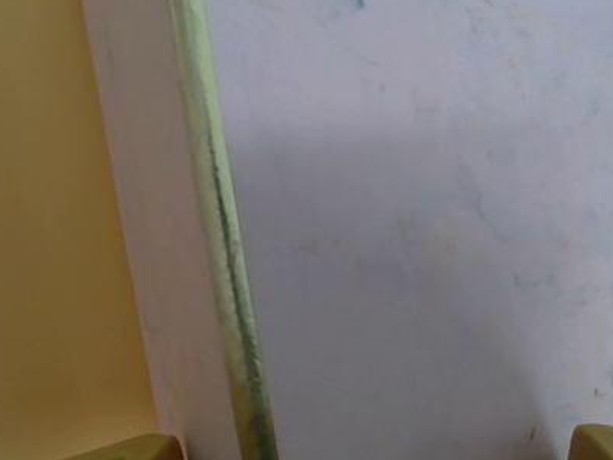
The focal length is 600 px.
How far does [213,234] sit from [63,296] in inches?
2.81

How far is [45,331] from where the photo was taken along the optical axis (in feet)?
0.411

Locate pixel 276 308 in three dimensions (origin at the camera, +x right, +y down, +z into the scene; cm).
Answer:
(-0.3, 0.9, 7.0)

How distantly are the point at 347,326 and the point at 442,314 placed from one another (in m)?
0.016

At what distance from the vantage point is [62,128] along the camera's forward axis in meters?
0.128

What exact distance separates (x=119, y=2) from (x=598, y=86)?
0.258 ft

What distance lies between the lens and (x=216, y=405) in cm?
7.7

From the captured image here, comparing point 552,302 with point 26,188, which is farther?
point 26,188

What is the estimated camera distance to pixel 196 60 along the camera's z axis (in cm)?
6.8

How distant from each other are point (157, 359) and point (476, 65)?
79 mm

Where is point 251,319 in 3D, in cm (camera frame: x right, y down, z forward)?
(-0.6, 1.0, 6.9)

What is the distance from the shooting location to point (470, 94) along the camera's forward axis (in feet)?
0.282

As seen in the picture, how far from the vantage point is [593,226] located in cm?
9.6

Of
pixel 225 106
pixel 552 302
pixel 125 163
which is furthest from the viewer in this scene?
pixel 125 163

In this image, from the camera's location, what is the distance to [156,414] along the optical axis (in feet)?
0.430

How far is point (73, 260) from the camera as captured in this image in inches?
5.04

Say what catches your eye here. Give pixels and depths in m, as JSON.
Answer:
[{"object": "paper", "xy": [388, 225], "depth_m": 0.079}, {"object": "box", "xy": [496, 179], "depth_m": 0.088}]

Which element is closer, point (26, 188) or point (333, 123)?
point (333, 123)
